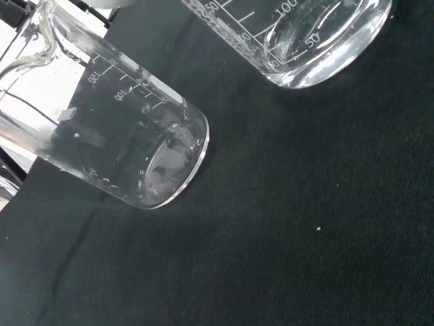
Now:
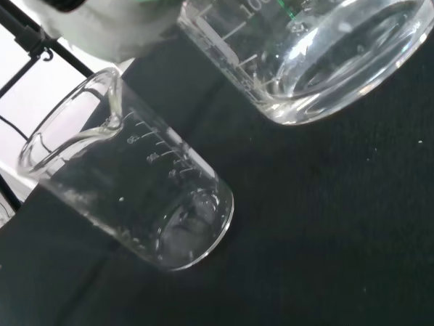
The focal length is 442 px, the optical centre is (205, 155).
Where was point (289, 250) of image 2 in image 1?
[262, 163]
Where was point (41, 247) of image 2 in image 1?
[41, 212]
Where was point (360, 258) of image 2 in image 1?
[331, 155]
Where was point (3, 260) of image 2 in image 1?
[9, 231]
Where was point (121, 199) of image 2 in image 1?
[78, 136]
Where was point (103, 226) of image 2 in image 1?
[69, 170]
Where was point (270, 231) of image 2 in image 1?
[244, 149]
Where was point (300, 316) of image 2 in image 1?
[274, 226]
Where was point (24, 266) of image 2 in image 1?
[27, 232]
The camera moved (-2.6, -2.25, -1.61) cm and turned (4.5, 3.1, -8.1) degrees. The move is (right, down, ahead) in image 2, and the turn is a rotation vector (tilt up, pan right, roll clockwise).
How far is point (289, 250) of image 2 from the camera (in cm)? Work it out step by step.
Same point in image 1: (262, 163)
Lens distortion: small
With the camera's turn undone = (262, 163) rotated by (-4.5, -3.1, 8.1) degrees = (234, 204)
Parallax in x = 234 - 289 = -55 px
Pixels from centre = 234 - 205 = 29 px
Depth = (focal length * move right - pixels from centre * move ahead) / parallax = (442 * (-2.6) - 29 * (-1.61)) / (-55) = (-1149.2 - (-46.69)) / (-55) = -1102.51 / (-55) = 20.0 cm
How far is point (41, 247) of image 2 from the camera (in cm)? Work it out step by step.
Same point in image 1: (41, 212)
Lens distortion: small
With the camera's turn undone = (41, 212) rotated by (-4.5, -3.1, 8.1) degrees = (2, 223)
Parallax in x = 2 - 41 = -39 px
Pixels from centre = 2 - 205 = -203 px
Depth = (focal length * move right - pixels from centre * move ahead) / parallax = (442 * (-2.6) - (-203) * (-1.61)) / (-39) = (-1149.2 - 326.83) / (-39) = -1476.03 / (-39) = 37.8 cm
